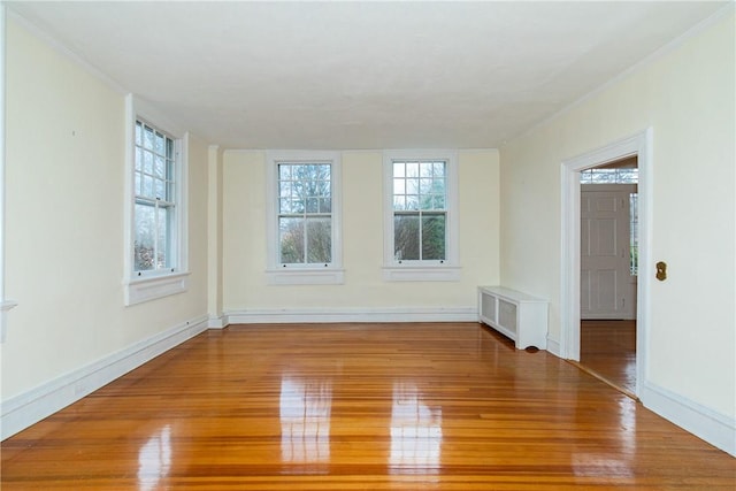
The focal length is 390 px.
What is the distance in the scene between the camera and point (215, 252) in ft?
17.6

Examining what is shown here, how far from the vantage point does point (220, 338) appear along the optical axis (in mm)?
4816

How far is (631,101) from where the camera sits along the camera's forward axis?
2.94m

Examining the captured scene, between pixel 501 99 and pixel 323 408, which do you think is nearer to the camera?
pixel 323 408

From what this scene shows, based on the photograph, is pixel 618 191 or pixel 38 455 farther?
pixel 618 191

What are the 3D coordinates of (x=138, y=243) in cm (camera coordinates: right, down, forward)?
(-225, -2, 379)

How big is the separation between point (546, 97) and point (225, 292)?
15.6 ft

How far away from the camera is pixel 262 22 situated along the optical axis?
7.58 feet

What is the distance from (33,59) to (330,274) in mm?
3926

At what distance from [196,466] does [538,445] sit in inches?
75.4

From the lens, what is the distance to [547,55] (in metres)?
2.73

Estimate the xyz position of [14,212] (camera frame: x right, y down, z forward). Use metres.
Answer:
(-2.12, -0.20, 2.31)

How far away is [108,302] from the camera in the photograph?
3.23 m

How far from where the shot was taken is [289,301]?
5.70 metres

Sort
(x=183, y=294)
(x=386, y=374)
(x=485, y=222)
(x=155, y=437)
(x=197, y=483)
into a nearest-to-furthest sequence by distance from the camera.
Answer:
(x=197, y=483)
(x=155, y=437)
(x=386, y=374)
(x=183, y=294)
(x=485, y=222)

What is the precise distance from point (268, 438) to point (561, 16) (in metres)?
3.05

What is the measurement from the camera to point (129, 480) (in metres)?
1.94

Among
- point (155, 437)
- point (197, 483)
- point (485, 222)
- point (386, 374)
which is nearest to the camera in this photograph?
point (197, 483)

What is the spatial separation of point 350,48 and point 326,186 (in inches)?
125

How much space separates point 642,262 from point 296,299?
13.9 feet

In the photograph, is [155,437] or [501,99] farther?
[501,99]

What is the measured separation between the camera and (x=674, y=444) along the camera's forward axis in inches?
89.2

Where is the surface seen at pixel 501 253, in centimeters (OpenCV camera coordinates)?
(195, 12, 562)
